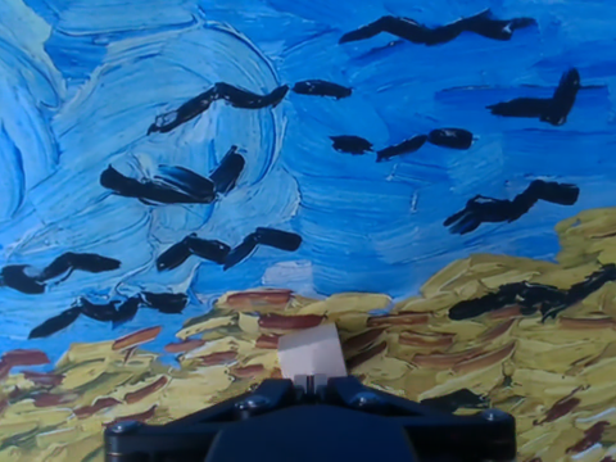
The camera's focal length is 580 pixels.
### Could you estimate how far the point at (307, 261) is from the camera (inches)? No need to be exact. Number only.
12

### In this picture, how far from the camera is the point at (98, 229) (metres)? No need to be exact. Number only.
0.29

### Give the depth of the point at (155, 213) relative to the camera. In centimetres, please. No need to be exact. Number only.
29

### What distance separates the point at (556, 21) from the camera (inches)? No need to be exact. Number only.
11

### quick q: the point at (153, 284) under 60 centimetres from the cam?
yes

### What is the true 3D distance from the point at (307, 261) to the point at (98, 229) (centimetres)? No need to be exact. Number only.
11

